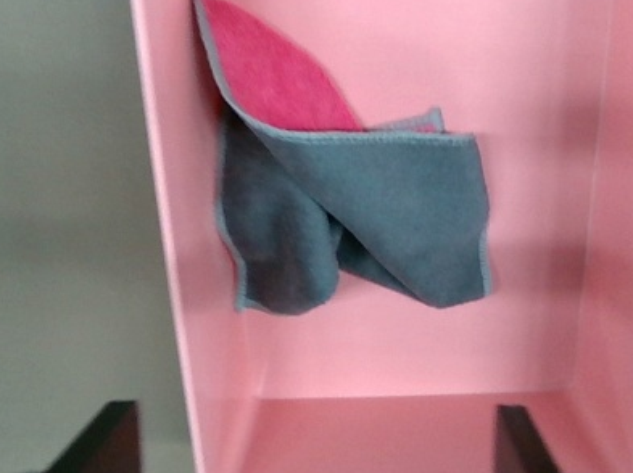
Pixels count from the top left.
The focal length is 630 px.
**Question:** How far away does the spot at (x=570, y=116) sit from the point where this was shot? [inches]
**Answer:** About 13.8 inches.

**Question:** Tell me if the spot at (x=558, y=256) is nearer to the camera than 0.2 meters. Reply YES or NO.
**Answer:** NO.

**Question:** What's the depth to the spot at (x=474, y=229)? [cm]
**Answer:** About 36.3 centimeters.

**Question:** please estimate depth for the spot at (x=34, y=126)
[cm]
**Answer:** About 37.3 centimeters.

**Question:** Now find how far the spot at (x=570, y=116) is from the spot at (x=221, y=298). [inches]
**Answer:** About 9.0 inches.

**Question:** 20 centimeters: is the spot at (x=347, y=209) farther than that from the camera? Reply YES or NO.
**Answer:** YES.

